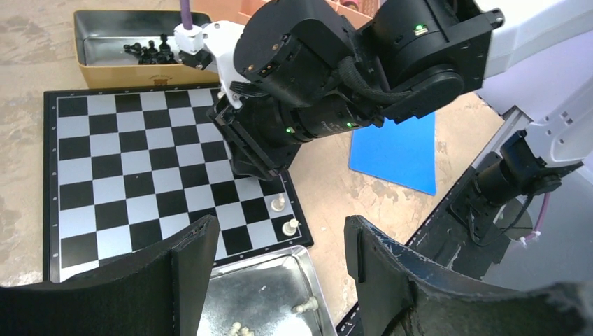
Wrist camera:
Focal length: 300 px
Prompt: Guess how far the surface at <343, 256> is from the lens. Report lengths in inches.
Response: 16.0 inches.

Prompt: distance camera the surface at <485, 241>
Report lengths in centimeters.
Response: 47.7 centimeters.

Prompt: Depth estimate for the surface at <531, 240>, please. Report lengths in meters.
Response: 0.507 meters.

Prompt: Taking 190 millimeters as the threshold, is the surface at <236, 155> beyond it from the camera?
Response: Yes.

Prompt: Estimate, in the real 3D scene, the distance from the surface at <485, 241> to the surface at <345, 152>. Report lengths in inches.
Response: 10.4 inches.

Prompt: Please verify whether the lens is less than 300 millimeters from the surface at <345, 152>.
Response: No.

